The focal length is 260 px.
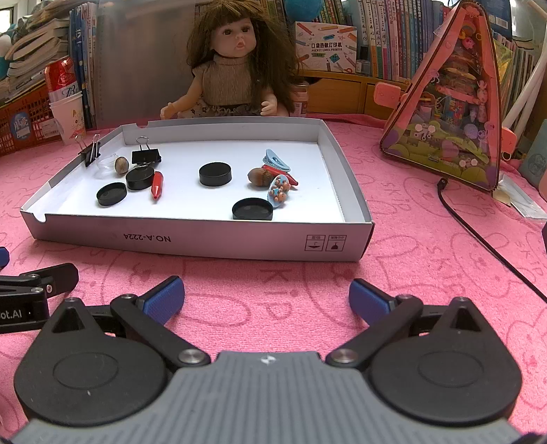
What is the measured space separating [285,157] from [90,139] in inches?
15.31

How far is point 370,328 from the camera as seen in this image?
6.9cm

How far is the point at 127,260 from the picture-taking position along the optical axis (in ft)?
0.56

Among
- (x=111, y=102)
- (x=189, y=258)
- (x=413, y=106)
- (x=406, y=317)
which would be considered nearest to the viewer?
(x=406, y=317)

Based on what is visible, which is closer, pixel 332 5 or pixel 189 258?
pixel 189 258

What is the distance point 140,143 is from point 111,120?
0.18 m

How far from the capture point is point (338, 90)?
1.434ft

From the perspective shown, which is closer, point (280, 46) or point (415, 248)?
point (415, 248)

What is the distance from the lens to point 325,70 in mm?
425

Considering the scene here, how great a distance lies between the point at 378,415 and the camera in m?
0.04

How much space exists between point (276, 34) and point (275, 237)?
13.68 inches

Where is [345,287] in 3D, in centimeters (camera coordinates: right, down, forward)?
(4.7, 4.3, 16.3)

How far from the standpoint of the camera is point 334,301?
15.5cm

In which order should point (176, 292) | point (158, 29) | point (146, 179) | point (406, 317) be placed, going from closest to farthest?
1. point (406, 317)
2. point (176, 292)
3. point (146, 179)
4. point (158, 29)

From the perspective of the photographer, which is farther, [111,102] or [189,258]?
[111,102]

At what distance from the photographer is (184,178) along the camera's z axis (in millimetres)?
266

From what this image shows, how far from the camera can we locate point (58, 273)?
0.414 feet

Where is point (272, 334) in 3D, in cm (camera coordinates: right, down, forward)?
(0.0, 6.3, 13.7)

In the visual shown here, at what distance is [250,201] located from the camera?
8.81 inches

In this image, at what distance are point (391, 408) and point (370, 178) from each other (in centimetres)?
27.2

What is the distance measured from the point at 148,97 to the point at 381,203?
18.04 inches

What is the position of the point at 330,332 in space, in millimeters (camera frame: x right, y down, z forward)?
(33, 63, 138)

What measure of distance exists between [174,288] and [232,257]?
6.0cm
